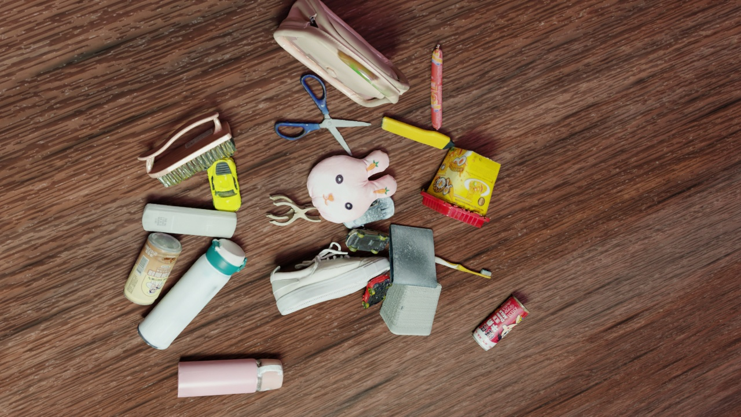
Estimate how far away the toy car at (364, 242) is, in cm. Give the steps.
Edge pixels: (346, 239), (388, 243)
True size across the line of sight ≈ 8.1 cm
Size in the image = sqrt((388 - 346)^2 + (243 - 239)^2) = 42 px
Focal length ≈ 530 px
Depth = focal length * true size / size in the image = 530 * 8.1 / 42 = 102.2 cm
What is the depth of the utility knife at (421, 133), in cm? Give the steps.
Edge pixels: (382, 121), (453, 145)
True size across the line of sight ≈ 13.7 cm
Size in the image = sqrt((453 - 382)^2 + (145 - 121)^2) = 75 px
Depth = focal length * true size / size in the image = 530 * 13.7 / 75 = 96.8 cm
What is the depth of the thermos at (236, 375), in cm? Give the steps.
Edge pixels: (177, 380), (283, 374)
True size across the line of sight ≈ 20.7 cm
Size in the image = sqrt((283 - 177)^2 + (380 - 374)^2) = 106 px
Depth = focal length * true size / size in the image = 530 * 20.7 / 106 = 103.5 cm
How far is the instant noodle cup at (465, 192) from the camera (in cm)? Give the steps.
Edge pixels: (421, 191), (489, 220)
True size across the line of sight ≈ 13.8 cm
Size in the image = sqrt((489 - 421)^2 + (220 - 191)^2) = 74 px
Depth = focal length * true size / size in the image = 530 * 13.8 / 74 = 98.8 cm
